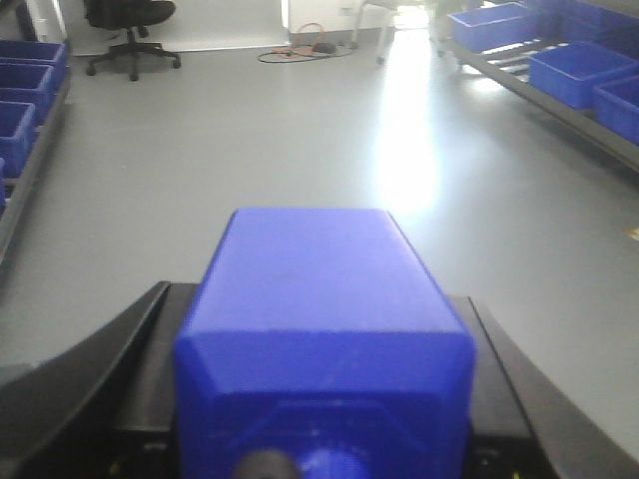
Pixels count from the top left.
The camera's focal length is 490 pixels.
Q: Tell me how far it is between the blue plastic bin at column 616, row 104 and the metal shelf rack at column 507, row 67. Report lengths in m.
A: 0.897
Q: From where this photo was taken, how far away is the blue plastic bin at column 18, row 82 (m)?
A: 2.296
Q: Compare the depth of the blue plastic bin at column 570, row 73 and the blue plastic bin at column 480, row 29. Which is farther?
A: blue plastic bin at column 480, row 29
